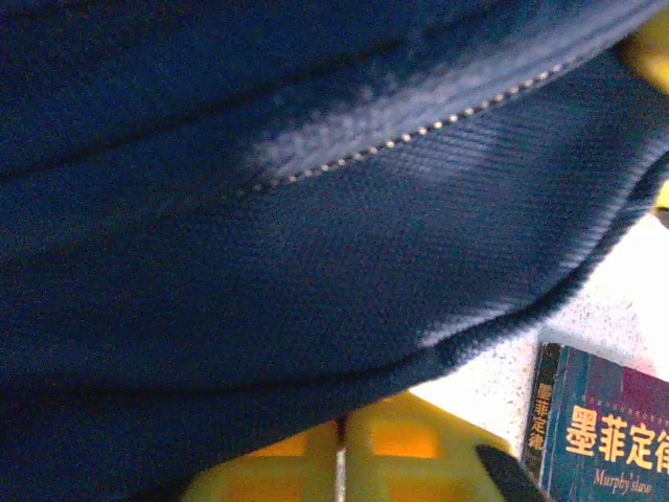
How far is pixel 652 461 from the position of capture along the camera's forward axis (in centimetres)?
27.1

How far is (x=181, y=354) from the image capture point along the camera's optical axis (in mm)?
59

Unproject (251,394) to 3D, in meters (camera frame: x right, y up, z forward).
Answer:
(-0.012, -0.022, 0.061)

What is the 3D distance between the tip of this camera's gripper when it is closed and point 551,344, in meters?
0.204

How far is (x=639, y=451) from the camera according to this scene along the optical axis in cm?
26.5

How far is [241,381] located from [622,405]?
0.970ft

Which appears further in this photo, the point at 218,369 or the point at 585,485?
the point at 585,485

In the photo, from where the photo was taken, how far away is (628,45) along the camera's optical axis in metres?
0.053

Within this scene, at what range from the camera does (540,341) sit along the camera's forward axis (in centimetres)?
25.6

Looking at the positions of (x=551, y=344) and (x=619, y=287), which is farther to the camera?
(x=619, y=287)

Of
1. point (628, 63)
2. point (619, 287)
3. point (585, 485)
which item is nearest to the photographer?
point (628, 63)

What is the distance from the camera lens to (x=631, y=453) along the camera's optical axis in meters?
0.262

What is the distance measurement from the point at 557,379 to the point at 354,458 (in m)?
0.227

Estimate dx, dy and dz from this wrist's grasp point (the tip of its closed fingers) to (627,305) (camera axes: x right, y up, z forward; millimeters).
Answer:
(219, -7, 209)

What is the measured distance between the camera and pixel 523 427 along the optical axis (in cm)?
24.1

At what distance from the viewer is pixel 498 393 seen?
0.235 meters

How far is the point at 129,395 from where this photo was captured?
6.0 cm

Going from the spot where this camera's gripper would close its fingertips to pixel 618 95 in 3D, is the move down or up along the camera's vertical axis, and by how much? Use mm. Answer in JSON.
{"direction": "up", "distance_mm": 57}

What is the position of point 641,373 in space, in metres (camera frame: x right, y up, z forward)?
(0.208, -0.084, 0.273)

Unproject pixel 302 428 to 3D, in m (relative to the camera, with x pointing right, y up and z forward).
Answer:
(-0.005, -0.027, 0.061)

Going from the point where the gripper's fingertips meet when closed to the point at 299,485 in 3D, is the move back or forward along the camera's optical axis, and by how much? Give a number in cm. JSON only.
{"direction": "back", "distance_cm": 3.8}

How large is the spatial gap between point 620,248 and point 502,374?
0.155 meters

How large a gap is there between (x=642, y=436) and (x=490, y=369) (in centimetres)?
13.1

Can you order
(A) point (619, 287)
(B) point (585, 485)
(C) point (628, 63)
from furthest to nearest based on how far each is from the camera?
1. (A) point (619, 287)
2. (B) point (585, 485)
3. (C) point (628, 63)

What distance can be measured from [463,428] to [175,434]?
46mm

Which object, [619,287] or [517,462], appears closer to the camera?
[517,462]

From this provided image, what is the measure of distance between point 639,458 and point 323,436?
0.303 meters
